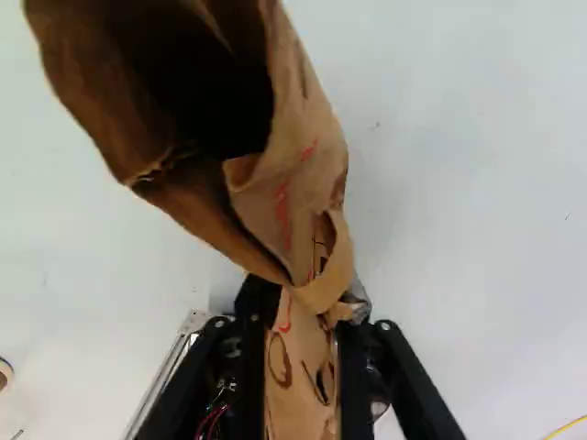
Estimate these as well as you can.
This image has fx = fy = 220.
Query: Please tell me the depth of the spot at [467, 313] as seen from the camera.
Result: 55.0 centimeters.
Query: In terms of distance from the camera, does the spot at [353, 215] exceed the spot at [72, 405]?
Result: No.
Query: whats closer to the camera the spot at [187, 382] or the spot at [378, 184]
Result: The spot at [187, 382].
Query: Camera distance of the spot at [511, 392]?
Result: 72.9 centimeters.
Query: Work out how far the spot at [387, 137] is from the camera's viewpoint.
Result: 36.3 centimeters.
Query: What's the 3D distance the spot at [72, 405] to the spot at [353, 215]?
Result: 140.0 centimeters.
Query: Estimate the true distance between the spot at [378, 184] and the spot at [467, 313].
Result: 43.5 centimeters.
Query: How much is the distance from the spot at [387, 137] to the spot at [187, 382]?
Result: 39.8 centimeters.
